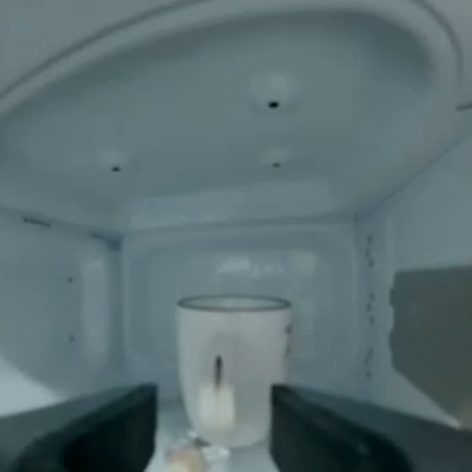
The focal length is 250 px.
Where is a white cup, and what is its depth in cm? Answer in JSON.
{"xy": [231, 338], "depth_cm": 12.8}
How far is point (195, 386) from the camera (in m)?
0.138
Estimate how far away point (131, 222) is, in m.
0.260
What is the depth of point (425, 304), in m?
0.114
